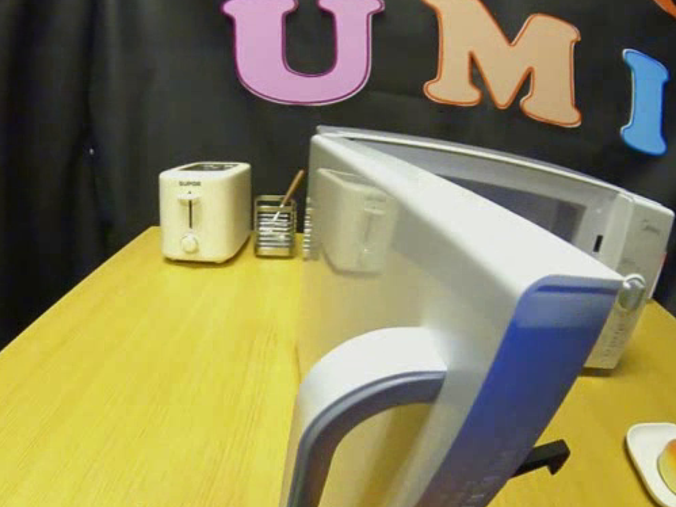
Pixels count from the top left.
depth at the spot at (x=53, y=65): 657 mm.
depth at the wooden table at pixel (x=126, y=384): 366 mm.
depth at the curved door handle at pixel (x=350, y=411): 104 mm.
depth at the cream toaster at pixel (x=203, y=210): 652 mm.
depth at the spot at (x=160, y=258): 715 mm.
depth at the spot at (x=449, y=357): 108 mm.
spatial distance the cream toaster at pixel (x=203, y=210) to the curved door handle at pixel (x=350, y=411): 600 mm.
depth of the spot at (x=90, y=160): 834 mm.
